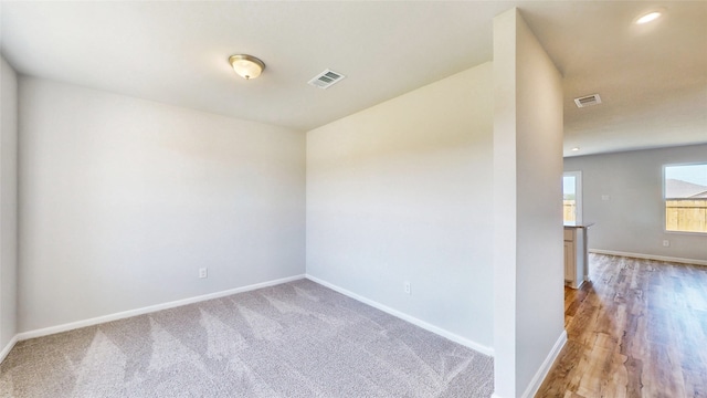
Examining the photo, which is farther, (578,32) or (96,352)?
(96,352)

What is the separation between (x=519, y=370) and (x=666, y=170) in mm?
7051

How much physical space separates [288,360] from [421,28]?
104 inches

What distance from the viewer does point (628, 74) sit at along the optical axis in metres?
2.45

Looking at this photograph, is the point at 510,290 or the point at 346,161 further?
the point at 346,161

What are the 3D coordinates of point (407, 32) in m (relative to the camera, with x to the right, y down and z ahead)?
(0.37, -1.14, 1.89)

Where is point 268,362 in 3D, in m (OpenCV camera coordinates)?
(-0.67, 1.28, 2.16)

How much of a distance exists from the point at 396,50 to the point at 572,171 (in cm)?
713

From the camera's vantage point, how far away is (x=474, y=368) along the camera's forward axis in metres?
2.07

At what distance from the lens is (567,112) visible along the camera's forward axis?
351 centimetres

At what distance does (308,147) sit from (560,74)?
3.28 m

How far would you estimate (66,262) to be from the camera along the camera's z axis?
2.69 meters

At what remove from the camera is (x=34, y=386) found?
1.89 meters

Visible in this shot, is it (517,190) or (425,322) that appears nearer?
(517,190)

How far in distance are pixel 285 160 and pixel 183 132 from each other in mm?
1380

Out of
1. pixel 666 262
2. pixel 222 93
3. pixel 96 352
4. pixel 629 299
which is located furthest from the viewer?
pixel 666 262

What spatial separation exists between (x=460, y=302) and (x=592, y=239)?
640 cm

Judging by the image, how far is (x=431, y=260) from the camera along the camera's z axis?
2697mm

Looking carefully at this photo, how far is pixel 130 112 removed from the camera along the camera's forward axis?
118 inches

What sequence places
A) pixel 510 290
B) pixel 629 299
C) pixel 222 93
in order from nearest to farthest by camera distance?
1. pixel 510 290
2. pixel 222 93
3. pixel 629 299

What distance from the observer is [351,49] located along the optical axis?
2.09 meters

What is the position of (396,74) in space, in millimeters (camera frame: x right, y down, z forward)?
(386, -1128, 2494)

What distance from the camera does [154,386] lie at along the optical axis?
1.88m
